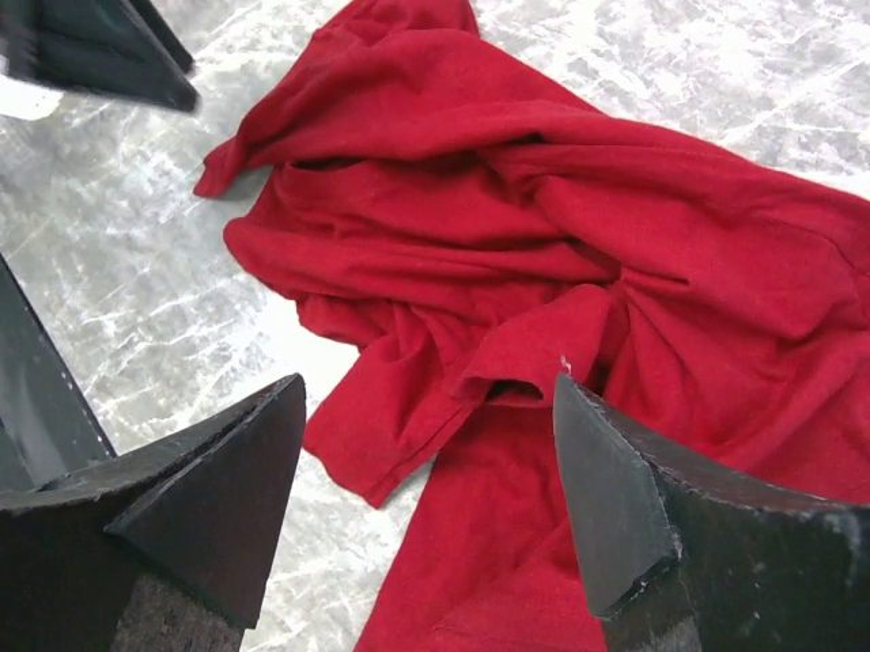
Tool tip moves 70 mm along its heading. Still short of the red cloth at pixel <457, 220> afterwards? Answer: yes
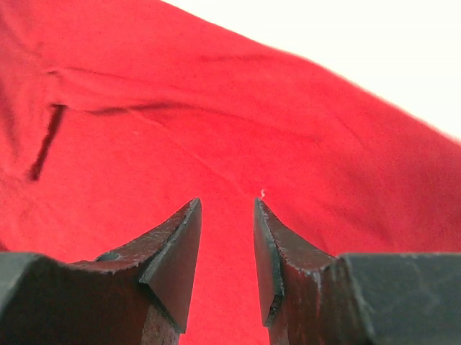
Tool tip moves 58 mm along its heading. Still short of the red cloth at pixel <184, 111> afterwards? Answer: yes
